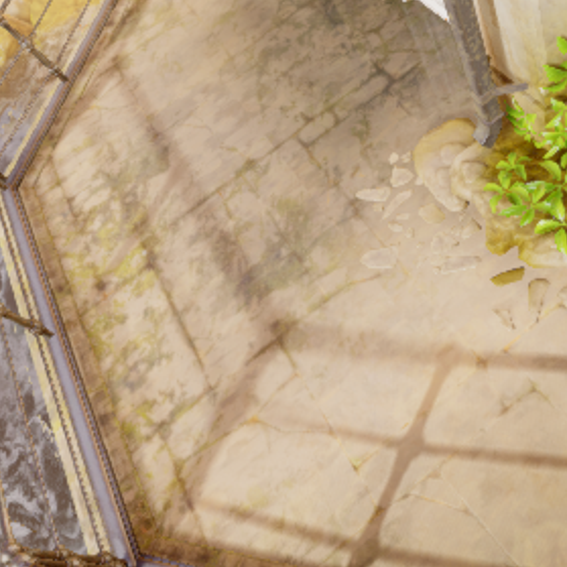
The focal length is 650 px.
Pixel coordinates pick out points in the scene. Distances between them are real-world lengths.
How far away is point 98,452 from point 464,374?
8.32ft

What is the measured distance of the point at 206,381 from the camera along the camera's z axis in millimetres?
4843

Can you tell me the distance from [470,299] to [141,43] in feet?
15.6

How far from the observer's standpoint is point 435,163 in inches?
184

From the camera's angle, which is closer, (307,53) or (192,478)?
(192,478)

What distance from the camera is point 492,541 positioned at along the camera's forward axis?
11.8 ft

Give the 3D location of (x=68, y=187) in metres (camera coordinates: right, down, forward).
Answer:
(-1.96, -0.95, 6.42)

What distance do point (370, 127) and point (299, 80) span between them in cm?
99

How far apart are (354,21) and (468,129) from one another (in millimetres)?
1843

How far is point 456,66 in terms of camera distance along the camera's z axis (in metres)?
5.04

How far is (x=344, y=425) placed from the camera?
4.24 meters

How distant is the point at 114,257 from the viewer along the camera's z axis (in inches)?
227

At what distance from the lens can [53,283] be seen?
5.86 meters

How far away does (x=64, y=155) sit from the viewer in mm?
6662

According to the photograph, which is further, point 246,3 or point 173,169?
point 246,3

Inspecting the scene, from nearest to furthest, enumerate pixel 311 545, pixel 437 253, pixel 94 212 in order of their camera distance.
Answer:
pixel 311 545
pixel 437 253
pixel 94 212

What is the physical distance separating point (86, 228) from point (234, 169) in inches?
57.1

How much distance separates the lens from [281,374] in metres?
4.59

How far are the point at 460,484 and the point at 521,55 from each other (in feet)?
8.40

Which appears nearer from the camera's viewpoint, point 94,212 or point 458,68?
point 458,68

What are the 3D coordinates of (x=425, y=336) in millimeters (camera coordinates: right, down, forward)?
(949, 326, 4230)

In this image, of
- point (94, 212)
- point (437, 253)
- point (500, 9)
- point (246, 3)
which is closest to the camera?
point (500, 9)

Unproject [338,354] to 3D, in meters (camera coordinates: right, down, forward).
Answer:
(0.40, 0.45, 4.46)
